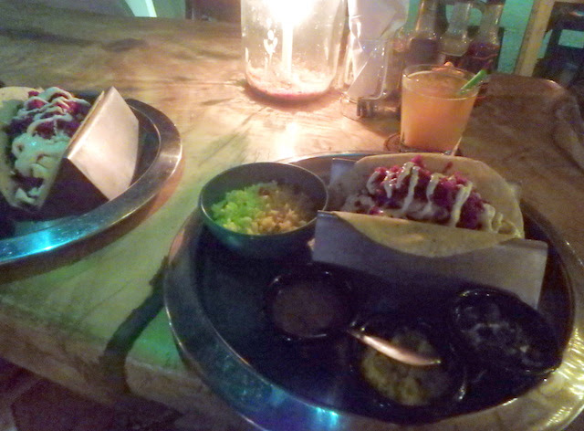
how far away is the soft tortilla at column 421, row 230 from the camera in this shot
In m, please. Just the number. Answer: 0.425
From the surface at column 134, row 198, how far is the small metal bowl at column 253, row 178, in m? Just the number. Answer: 0.100
Do you think the small metal bowl at column 253, row 178 or the metal spoon is closer to the camera? Answer: metal spoon
Which would the camera see as farther away: the drinking glass or the surface at column 134, row 198? Answer: drinking glass
Between the dipping sauce bowl at column 503, row 333 and the surface at column 307, row 211, which is further from where the shot was taken? Answer: surface at column 307, row 211
Need depth of the surface at column 290, row 131 from the camera. In m, please. Just the number. Answer: 0.678
Compute the depth of the surface at column 112, row 253 in camera coordinates. In m, please. Just the number. Answer: 0.486
What is the true 3D distance from the metal spoon at column 395, row 351 to the soft tortilla at column 421, row 230, in m? Just the number. Answer: 0.092
